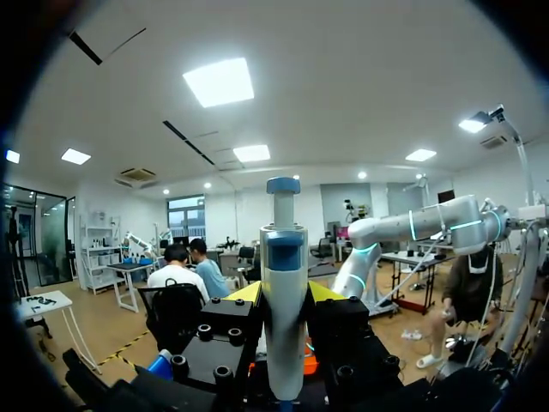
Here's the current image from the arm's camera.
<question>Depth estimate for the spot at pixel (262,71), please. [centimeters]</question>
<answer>129.5 centimeters</answer>
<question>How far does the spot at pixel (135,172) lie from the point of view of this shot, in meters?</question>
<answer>2.915 meters</answer>
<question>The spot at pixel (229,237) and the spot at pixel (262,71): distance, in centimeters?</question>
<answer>456.9 centimeters</answer>
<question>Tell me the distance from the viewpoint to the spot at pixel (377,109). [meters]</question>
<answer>1.863 meters</answer>
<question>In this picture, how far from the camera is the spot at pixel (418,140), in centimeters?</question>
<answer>252.4 centimeters</answer>
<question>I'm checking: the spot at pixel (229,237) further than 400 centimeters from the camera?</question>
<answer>yes</answer>
